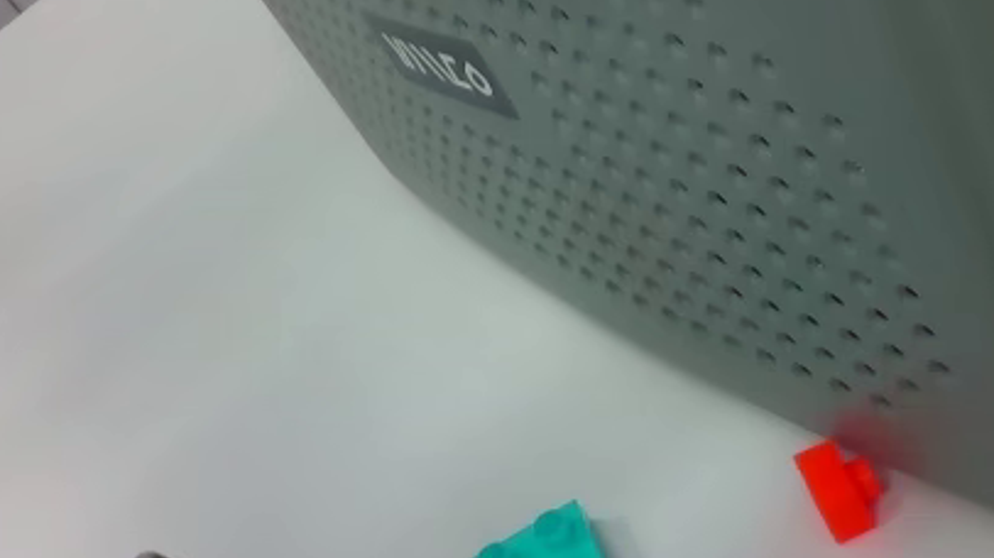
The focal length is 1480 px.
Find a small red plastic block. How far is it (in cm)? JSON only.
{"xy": [845, 488], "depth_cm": 32.2}
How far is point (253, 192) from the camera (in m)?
0.551
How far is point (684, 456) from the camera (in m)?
0.366
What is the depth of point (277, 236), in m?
0.521
